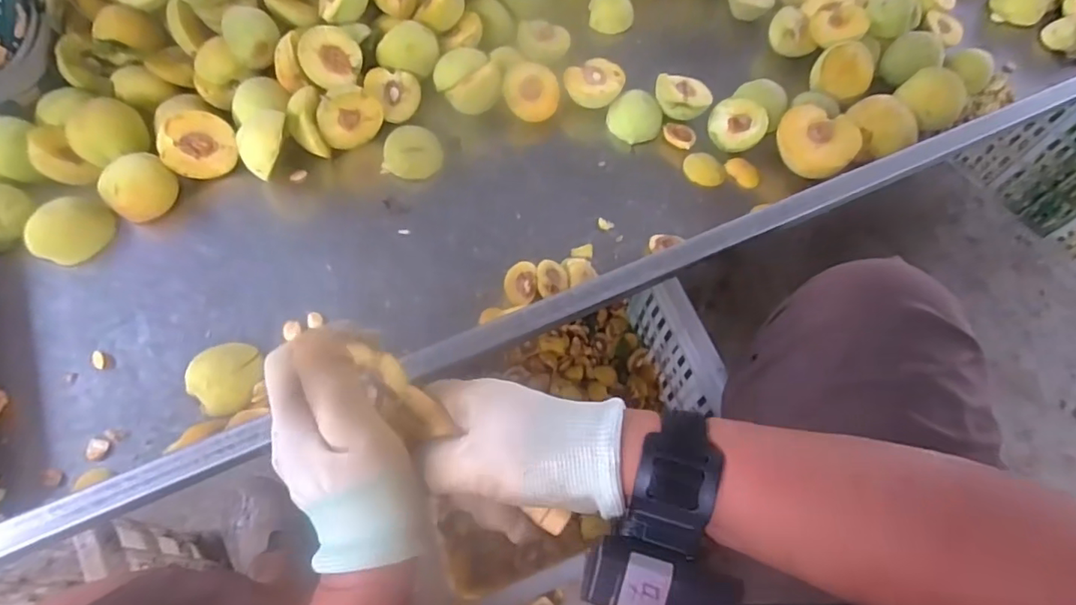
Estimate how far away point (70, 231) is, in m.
0.47
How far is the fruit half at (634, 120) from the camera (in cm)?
58.7
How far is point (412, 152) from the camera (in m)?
0.55
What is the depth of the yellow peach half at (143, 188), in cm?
50.1
